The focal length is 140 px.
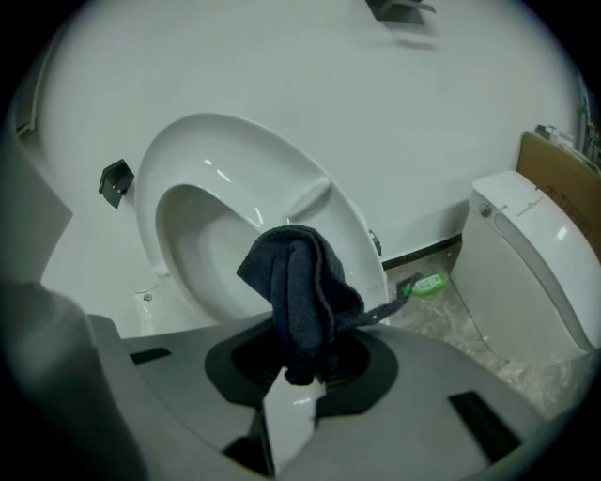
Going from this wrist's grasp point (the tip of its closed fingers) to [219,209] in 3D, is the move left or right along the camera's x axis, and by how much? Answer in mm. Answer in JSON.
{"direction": "left", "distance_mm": 92}

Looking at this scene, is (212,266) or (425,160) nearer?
(212,266)

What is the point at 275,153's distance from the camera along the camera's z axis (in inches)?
4.30

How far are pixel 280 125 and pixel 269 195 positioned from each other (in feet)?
1.106

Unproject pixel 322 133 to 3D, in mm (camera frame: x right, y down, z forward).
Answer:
(54, -295, 332)

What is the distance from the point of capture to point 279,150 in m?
0.108

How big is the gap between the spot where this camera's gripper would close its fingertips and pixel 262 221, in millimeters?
77

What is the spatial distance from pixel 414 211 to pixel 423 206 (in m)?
0.048

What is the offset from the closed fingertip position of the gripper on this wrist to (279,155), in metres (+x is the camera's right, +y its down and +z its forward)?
(-0.013, -0.127, 0.003)

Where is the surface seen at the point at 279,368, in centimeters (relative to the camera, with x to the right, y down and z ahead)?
(-1.6, 8.7, 7.7)

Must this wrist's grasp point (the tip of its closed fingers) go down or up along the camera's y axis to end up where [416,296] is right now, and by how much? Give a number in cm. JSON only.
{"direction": "down", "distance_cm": 22.2}

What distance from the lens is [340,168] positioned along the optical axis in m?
0.397

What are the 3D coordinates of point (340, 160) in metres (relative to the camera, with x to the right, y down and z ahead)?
(0.111, -0.241, 0.380)

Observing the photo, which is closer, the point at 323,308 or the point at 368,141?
the point at 323,308

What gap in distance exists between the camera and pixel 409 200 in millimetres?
460

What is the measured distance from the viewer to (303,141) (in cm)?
34.6

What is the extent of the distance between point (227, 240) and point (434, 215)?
77.1 cm

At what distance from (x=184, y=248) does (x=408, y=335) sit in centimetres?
26.0

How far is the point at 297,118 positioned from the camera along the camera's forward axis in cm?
30.6

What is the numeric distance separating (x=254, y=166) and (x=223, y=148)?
0.038 meters

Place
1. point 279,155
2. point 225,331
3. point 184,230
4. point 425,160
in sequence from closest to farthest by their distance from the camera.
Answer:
1. point 225,331
2. point 279,155
3. point 184,230
4. point 425,160

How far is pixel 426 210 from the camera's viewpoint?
486mm

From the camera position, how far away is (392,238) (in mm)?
586

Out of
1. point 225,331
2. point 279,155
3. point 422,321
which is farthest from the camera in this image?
point 422,321

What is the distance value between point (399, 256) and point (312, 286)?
78.7 cm

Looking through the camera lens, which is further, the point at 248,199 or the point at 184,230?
the point at 184,230

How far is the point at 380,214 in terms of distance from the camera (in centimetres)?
50.5
